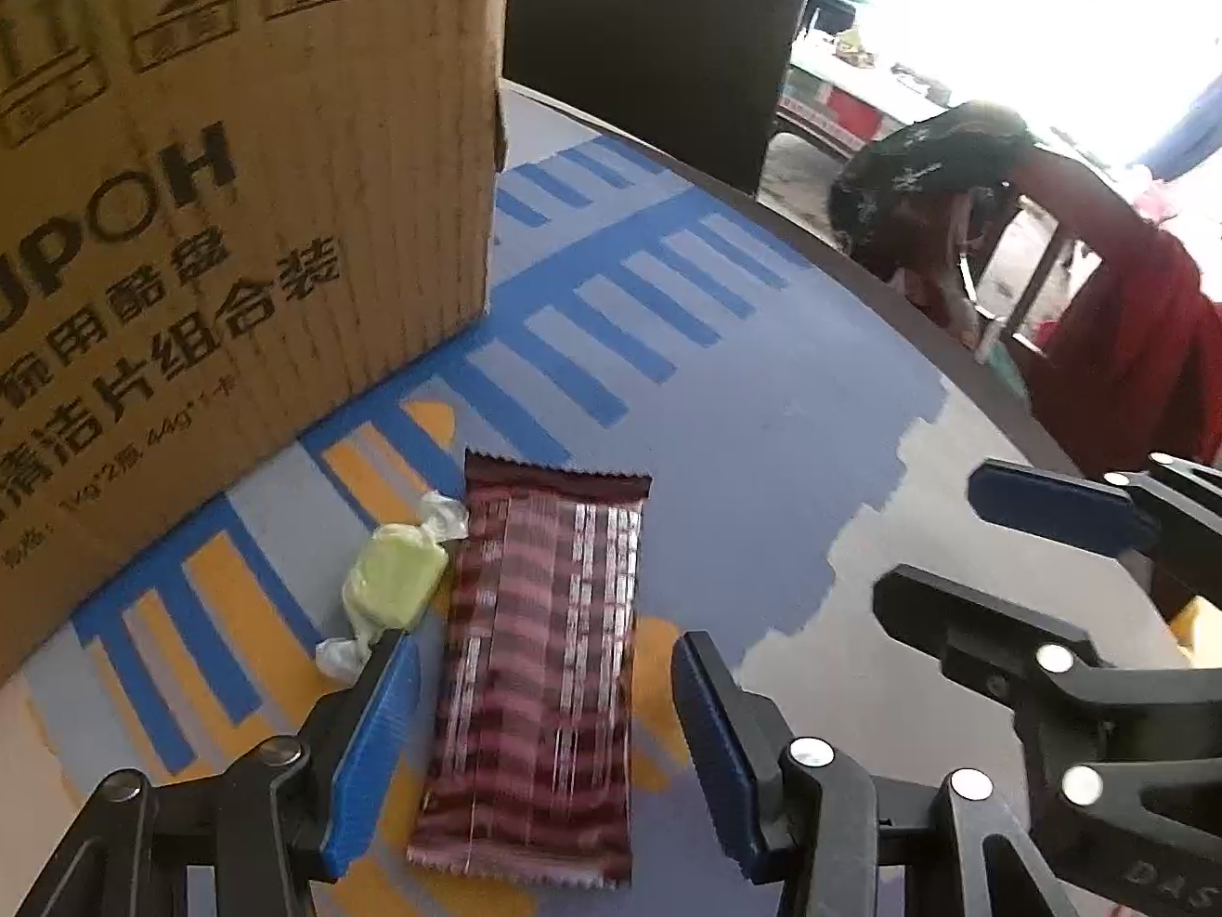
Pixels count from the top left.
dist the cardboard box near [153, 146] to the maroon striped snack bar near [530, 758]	13.2 cm
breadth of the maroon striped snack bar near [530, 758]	4.1 cm
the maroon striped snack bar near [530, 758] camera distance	11.0 cm
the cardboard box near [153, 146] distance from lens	5.9 cm
